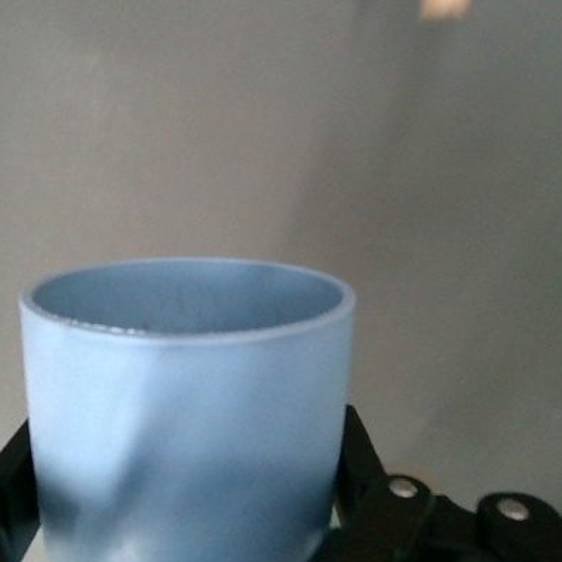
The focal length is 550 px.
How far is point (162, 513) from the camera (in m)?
0.10
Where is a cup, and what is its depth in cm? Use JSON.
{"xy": [186, 380], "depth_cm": 9.8}
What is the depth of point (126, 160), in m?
0.52
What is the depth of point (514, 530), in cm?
9.6
